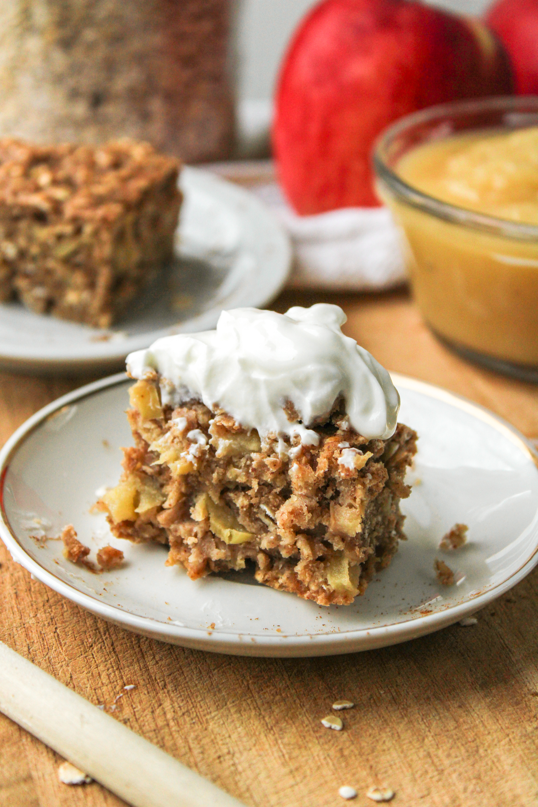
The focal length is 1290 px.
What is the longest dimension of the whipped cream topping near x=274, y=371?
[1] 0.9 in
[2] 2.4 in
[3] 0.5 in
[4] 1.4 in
[2]
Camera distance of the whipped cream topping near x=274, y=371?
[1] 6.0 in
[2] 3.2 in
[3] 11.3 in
[3]
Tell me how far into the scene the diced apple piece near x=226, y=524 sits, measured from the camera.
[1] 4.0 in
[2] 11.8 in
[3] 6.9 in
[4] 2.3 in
[2]
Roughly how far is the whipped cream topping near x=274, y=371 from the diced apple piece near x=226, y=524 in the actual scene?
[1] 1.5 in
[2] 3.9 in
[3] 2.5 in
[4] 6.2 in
[1]
